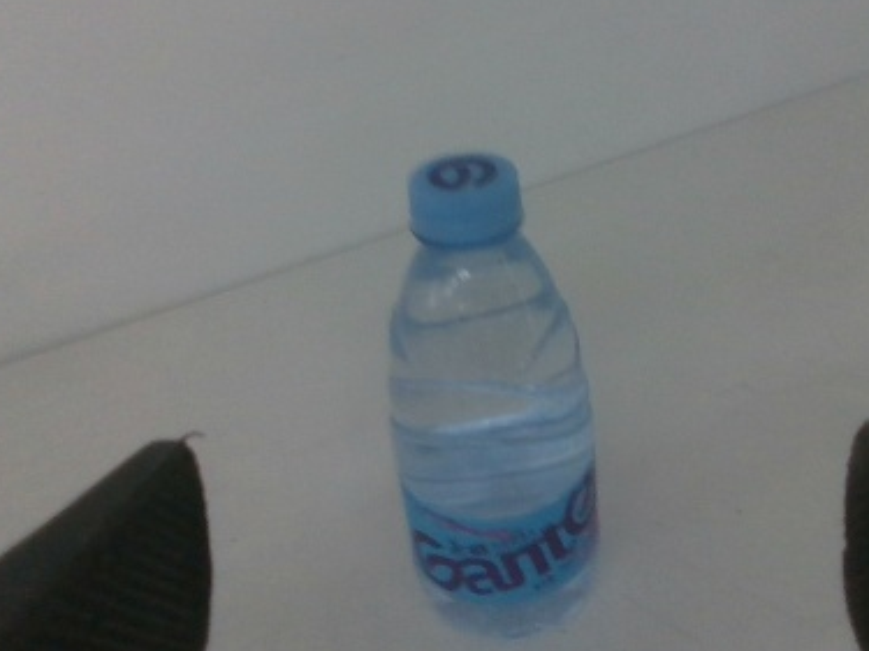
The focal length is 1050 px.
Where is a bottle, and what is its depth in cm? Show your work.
Location: (492, 404)
Edge pixels: (392, 406), (588, 384)
Apparent span = √((588 - 392)² + (406 - 384)²) = 197 px
True span ≈ 5.9 cm
Distance = focal length × true span / apparent span = 1050 × 5.9 / 197 = 31.4 cm
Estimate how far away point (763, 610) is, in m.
0.355
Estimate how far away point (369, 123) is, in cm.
55.9
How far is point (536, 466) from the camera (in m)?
0.305
